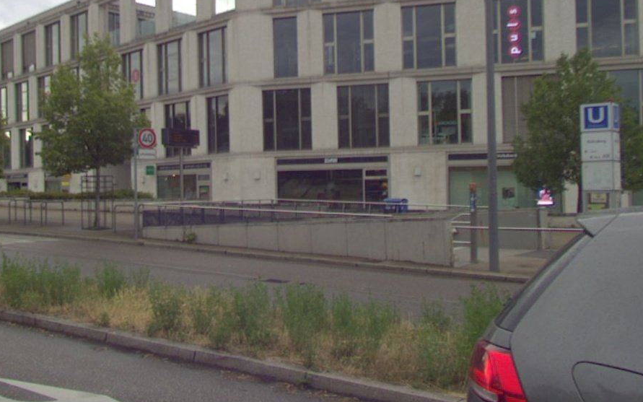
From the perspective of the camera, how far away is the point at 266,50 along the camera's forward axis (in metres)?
40.0

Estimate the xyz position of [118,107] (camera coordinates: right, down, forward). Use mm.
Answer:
(-6630, -2961, 22876)

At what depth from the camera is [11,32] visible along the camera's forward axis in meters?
59.7

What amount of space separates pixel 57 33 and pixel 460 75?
108 ft

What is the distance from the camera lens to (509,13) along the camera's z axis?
126 feet

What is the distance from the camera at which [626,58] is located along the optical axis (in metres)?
37.1

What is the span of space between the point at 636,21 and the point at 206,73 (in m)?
22.7

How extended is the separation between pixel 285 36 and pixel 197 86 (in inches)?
241

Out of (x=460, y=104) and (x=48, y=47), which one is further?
(x=48, y=47)

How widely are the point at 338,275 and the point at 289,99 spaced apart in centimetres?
2746

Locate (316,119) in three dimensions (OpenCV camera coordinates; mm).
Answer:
(-343, -4363, 39665)

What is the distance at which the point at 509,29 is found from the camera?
38.4 m

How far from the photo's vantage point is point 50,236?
870 inches

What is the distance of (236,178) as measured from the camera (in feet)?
133

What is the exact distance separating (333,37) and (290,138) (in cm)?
674

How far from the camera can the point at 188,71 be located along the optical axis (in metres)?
43.2

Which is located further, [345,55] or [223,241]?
[345,55]

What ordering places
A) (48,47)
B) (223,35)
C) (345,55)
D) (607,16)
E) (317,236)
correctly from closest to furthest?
1. (317,236)
2. (607,16)
3. (223,35)
4. (345,55)
5. (48,47)

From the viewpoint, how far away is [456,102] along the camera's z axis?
43.0 m

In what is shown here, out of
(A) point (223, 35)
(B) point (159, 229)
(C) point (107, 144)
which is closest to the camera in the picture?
(B) point (159, 229)

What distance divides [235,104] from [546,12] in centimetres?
1667

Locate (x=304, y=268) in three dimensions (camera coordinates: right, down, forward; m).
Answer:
(-0.39, 1.40, 15.61)
